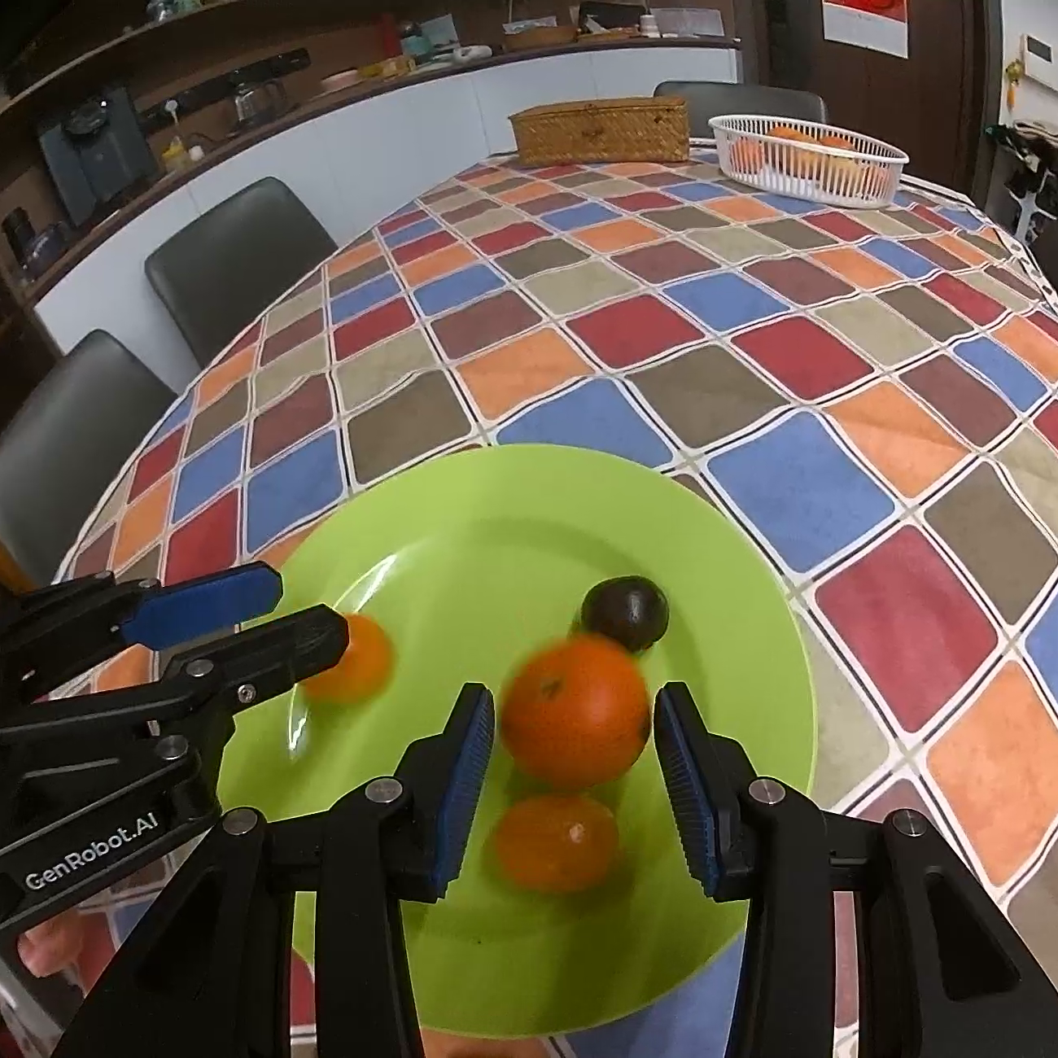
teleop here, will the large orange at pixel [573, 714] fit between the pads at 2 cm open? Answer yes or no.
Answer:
no
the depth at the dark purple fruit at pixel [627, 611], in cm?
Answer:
From the lens, the dark purple fruit at pixel [627, 611] is about 15.7 cm away.
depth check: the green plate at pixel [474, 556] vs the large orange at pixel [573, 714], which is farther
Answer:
Comparing the green plate at pixel [474, 556] with the large orange at pixel [573, 714], the object at greater depth is the green plate.
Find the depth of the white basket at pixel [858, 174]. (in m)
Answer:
Seen from the camera, the white basket at pixel [858, 174] lies at a depth of 0.381 m.
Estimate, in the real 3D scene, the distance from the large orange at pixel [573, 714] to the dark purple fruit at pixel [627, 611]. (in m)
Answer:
As the crow flies, the large orange at pixel [573, 714] to the dark purple fruit at pixel [627, 611] is 0.055 m.
